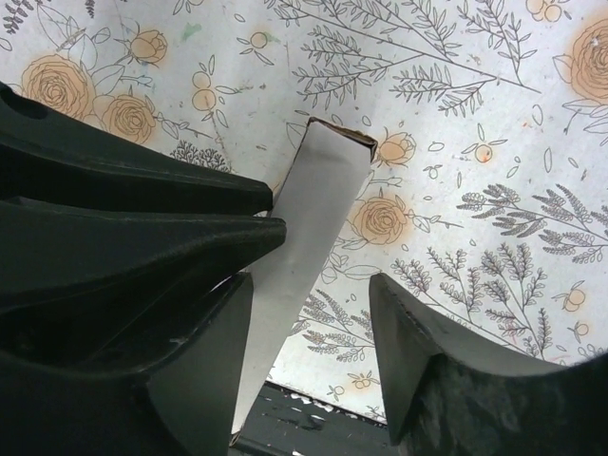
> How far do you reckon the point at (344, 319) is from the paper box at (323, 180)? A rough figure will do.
It comes to 12cm.
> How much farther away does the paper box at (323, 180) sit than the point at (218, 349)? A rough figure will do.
The gap is 4cm.
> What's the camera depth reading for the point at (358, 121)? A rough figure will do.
Roughly 22cm.
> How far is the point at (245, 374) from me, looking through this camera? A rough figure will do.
It's 16cm away.
